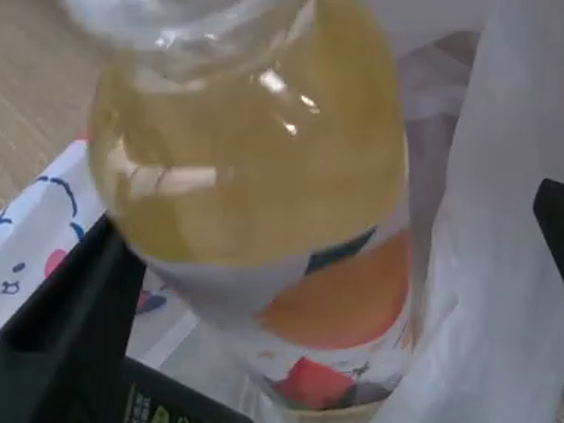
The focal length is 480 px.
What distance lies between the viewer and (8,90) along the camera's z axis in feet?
1.277

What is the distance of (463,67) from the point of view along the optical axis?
0.807ft

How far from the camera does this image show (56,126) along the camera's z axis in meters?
0.348

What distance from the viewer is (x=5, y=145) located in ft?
1.155

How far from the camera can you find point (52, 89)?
0.375 m

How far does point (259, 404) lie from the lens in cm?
19.1

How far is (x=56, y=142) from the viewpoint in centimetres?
33.8
